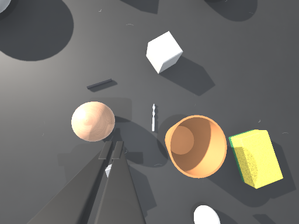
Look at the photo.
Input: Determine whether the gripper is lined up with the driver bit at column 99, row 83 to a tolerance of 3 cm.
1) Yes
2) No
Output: 2)
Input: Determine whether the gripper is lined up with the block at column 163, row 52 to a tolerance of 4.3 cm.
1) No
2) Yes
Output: 1)
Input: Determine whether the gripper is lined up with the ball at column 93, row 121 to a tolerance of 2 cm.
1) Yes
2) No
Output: 2)
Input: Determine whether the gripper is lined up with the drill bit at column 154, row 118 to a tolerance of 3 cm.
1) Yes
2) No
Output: 2)
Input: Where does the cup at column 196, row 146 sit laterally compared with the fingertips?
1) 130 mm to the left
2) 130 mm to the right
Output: 2)
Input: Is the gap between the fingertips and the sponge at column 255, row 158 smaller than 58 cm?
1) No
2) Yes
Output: 2)
